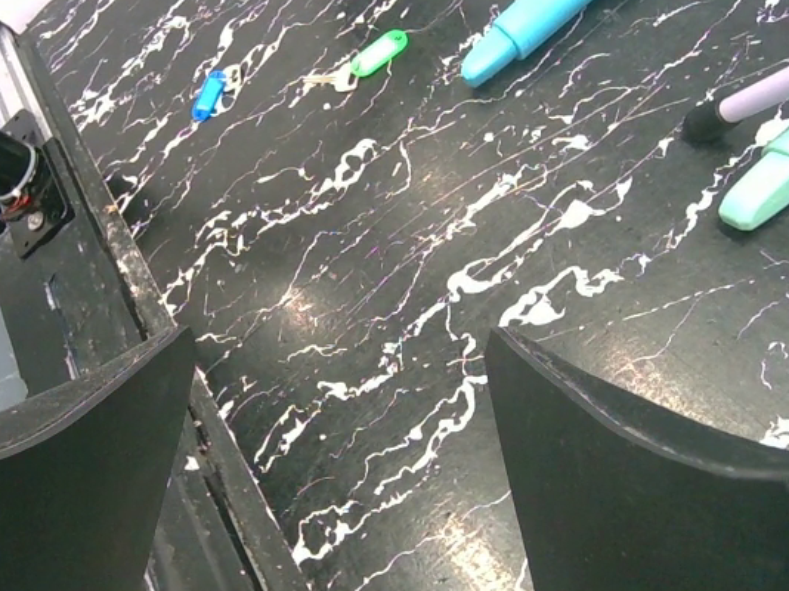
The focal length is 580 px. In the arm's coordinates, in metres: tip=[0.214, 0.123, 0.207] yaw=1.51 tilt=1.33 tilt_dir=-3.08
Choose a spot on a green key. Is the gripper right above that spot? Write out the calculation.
Green key: at (395, 40)
Where the gripper would land: (496, 442)
Gap right in the picture ≈ -0.043 m
Gap up in the picture ≈ 0.296 m
Picture right, in the arm's axes = (cos(yaw), sin(yaw)) = (cos(1.51), sin(1.51)) = (0.061, 0.998)
Picture up, in the arm's axes = (-sin(yaw), cos(yaw)) = (-0.998, 0.061)
Move = gap right × picture right + gap up × picture up = -0.043 × (0.061, 0.998) + 0.296 × (-0.998, 0.061) = (-0.298, -0.025) m
Goal = tip + move = (0.214, 0.123) + (-0.298, -0.025) = (-0.084, 0.098) m
Distance to move = √((-0.298)² + (-0.025)²) = 0.299 m
Lined up (within 0.02 m)? 0.299 ≥ 0.02, so no
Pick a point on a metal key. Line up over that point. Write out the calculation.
Metal key: at (342, 80)
Where the gripper would land: (496, 442)
Gap right in the picture ≈ -0.090 m
Gap up in the picture ≈ 0.277 m
Picture right, in the arm's axes = (cos(yaw), sin(yaw)) = (cos(1.51), sin(1.51)) = (0.061, 0.998)
Picture up, in the arm's axes = (-sin(yaw), cos(yaw)) = (-0.998, 0.061)
Move = gap right × picture right + gap up × picture up = -0.090 × (0.061, 0.998) + 0.277 × (-0.998, 0.061) = (-0.282, -0.073) m
Goal = tip + move = (0.214, 0.123) + (-0.282, -0.073) = (-0.068, 0.050) m
Distance to move = √((-0.282)² + (-0.073)²) = 0.291 m
Lined up before the move (within 0.02 m)? 0.291 ≥ 0.02, so no
